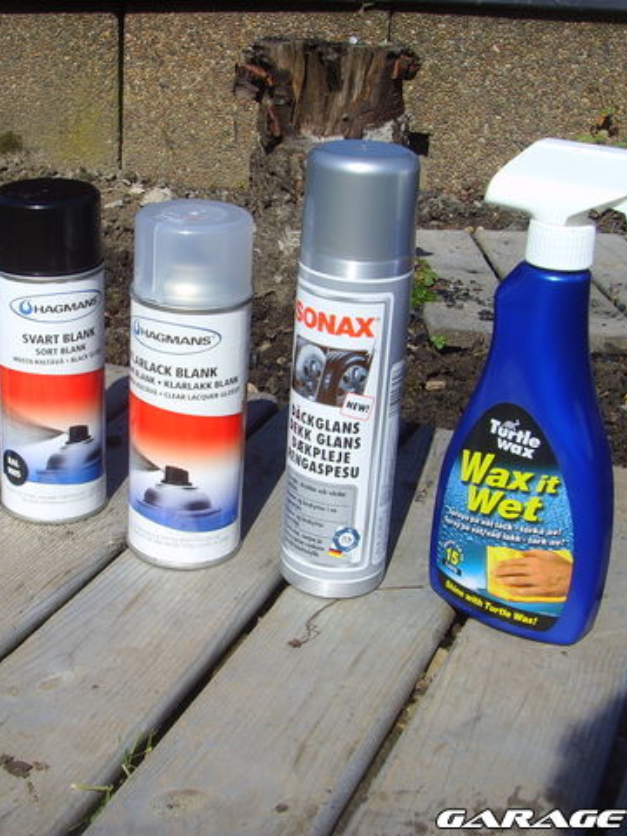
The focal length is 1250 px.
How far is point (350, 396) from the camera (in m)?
0.659
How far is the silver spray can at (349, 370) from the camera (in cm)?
69.1
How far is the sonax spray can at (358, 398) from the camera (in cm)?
69.1
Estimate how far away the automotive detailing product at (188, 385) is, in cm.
72.6
